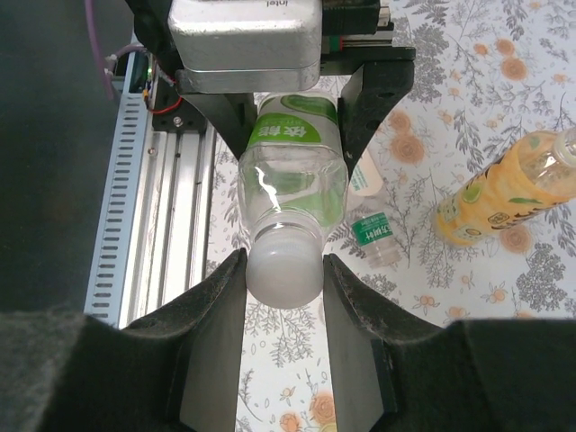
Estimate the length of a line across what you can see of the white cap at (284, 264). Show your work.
Real size ≈ 3.3 cm
Edge pixels: (284, 226), (284, 308)
Size in pixels = 308 − 226 = 82 px
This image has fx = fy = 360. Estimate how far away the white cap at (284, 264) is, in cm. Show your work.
Depth = focal length × real size / size in pixels = 360 × 3.3 / 82 = 14.5 cm
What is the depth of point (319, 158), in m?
0.173
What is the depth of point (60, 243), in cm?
41.8
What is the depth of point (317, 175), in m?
0.170
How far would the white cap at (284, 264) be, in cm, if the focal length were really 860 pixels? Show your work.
Depth = focal length × real size / size in pixels = 860 × 3.3 / 82 = 34.6 cm
